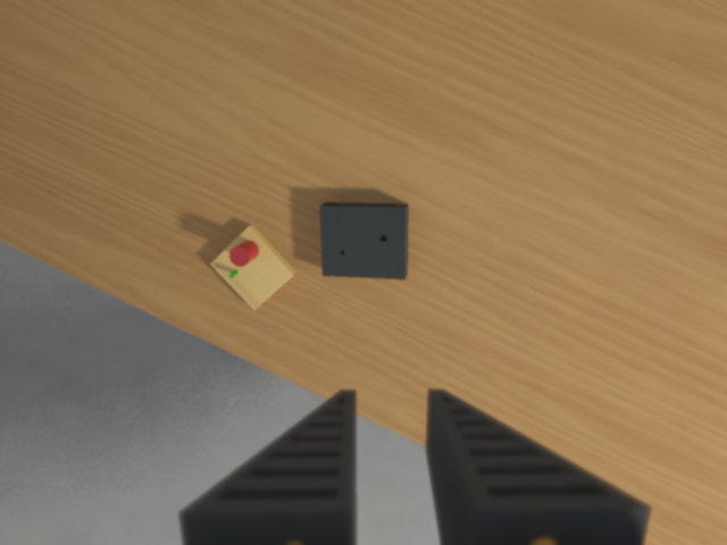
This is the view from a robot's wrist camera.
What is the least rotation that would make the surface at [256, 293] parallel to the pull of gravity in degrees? 90
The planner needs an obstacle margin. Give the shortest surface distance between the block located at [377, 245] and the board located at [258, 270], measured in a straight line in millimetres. 33
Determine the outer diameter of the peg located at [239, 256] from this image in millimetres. 20
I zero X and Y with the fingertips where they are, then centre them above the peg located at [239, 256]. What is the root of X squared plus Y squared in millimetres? 195
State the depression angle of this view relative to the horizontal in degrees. 69
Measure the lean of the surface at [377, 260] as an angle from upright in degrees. 90
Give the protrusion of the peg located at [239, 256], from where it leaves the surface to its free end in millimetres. 25
